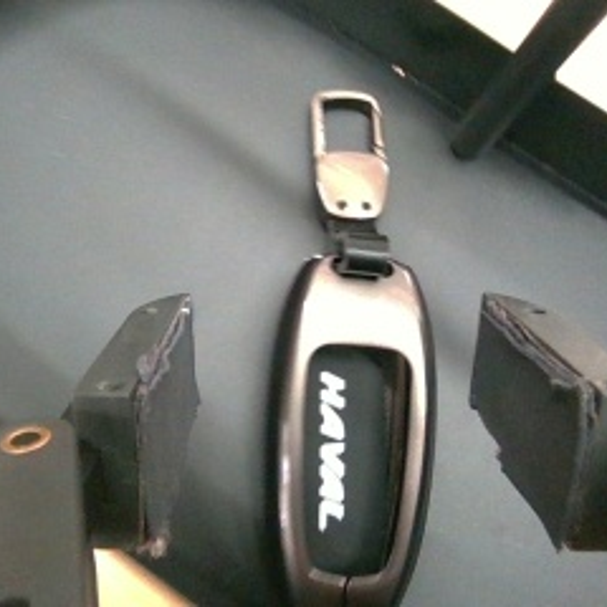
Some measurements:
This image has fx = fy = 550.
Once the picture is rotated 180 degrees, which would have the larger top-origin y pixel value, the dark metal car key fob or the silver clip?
the silver clip
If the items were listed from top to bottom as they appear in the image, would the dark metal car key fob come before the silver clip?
no
